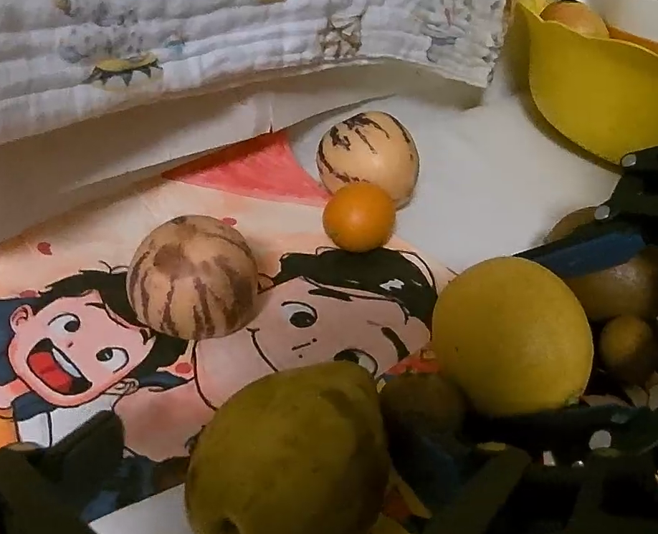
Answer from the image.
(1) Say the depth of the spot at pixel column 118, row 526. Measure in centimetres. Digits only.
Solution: 14.0
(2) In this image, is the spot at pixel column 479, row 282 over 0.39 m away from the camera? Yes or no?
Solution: no
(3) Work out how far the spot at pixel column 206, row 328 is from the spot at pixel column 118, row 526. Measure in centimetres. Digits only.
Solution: 8.2
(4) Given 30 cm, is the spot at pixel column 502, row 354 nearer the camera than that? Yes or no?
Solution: yes
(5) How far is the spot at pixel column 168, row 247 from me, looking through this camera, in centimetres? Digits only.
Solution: 18.9
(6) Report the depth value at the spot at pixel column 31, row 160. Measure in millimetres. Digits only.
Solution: 195
